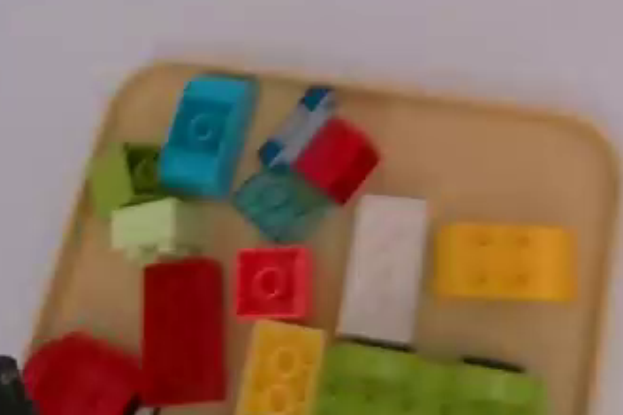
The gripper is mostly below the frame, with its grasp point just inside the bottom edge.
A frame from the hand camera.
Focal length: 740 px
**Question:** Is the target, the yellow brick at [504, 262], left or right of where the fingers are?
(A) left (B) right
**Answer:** B

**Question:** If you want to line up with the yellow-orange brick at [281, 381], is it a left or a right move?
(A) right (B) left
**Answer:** B

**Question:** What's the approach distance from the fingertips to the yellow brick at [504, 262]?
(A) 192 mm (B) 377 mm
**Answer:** A

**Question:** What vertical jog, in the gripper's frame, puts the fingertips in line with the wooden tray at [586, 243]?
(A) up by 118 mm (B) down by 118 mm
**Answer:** B

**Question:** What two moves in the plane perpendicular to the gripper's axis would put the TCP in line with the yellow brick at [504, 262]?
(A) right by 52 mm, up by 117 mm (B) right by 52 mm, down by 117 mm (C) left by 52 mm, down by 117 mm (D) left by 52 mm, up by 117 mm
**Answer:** B

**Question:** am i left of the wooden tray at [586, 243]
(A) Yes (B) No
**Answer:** A

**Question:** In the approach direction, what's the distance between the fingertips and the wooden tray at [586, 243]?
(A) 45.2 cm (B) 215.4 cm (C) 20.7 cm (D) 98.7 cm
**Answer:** C

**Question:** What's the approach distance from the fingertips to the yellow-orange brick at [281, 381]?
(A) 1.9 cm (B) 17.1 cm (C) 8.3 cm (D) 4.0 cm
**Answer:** B

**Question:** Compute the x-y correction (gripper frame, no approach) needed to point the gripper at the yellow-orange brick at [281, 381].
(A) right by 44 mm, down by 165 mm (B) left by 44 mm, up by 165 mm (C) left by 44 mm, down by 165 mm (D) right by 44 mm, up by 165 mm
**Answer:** C

